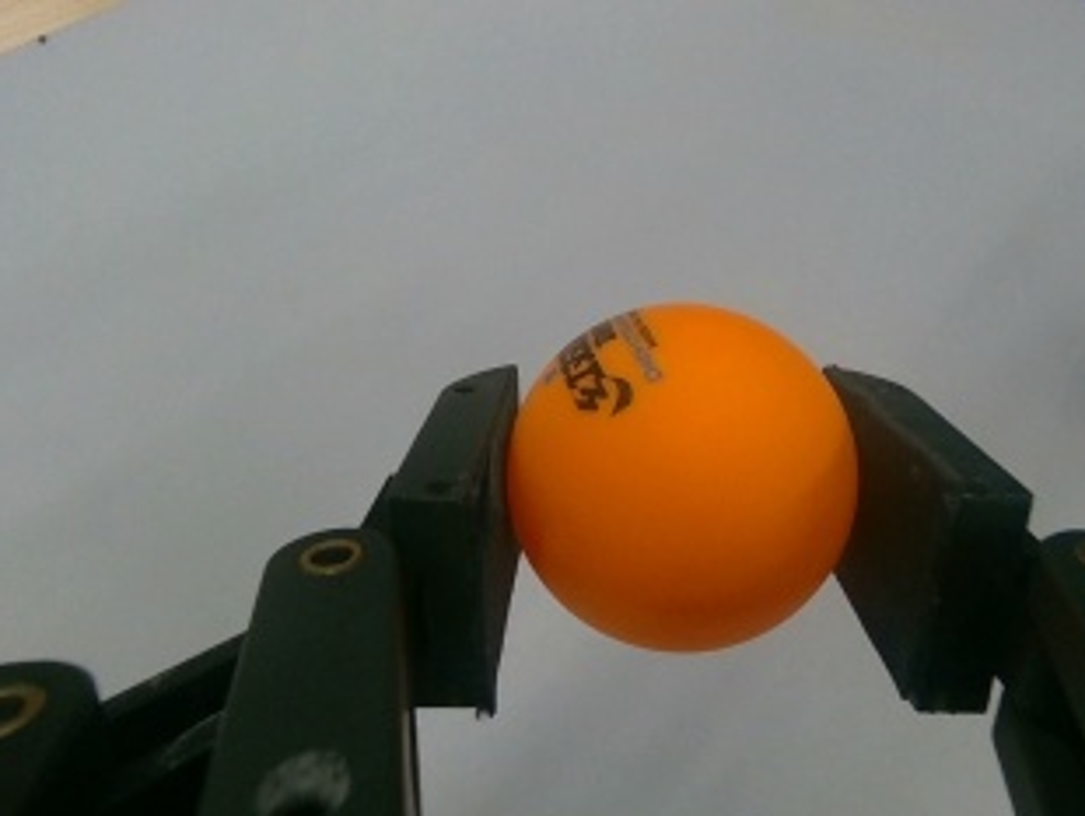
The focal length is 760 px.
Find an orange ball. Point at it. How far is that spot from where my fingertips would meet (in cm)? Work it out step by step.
Where the fingertips would meet: pixel (659, 434), depth ≈ 11.2 cm
Orange ball: pixel (680, 446), depth ≈ 8.0 cm
Forward = object depth - fingertip depth = 8.0 - 11.2 = -3.2 cm
Right of the fingertips ≈ 0.0 cm
Down from the fingertips ≈ 0.1 cm
Straight-line distance = sqrt(forward^2 + right^2 + down^2) = sqrt((-3.2)^2 + 0.0^2 + 0.1^2) = 3.2 cm
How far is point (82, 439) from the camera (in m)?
0.202
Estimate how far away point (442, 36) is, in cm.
28.7
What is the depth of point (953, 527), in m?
0.073
